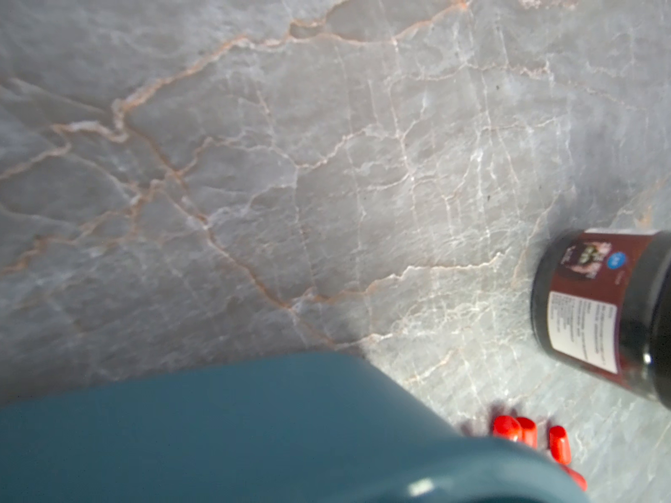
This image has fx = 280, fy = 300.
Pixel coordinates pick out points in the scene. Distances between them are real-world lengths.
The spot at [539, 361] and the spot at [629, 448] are 0.139 m apart.
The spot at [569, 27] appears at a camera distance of 0.131 m.
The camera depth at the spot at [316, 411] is 0.061 m.
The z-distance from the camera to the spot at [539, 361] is 0.148 m.
